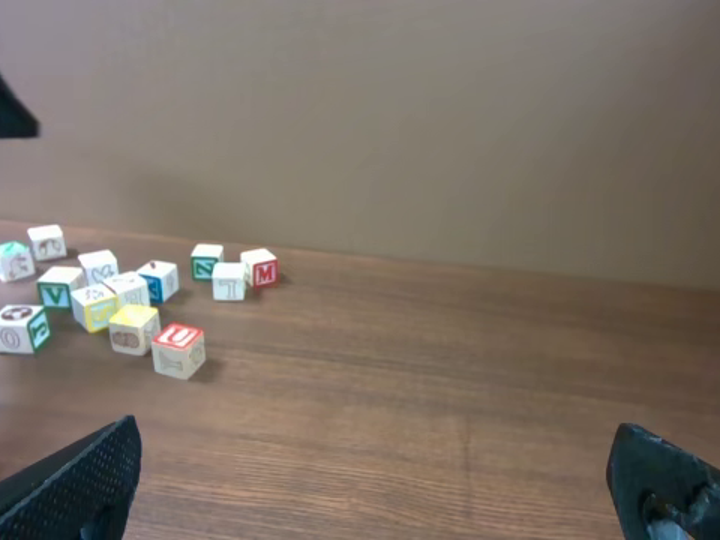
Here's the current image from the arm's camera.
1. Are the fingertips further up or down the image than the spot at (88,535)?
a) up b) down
a
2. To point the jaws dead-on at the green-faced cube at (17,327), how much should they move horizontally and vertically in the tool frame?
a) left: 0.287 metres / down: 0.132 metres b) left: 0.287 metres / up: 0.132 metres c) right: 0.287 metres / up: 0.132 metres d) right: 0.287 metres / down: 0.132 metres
a
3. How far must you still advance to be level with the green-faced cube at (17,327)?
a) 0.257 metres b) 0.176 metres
a
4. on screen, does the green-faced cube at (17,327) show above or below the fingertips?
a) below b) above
b
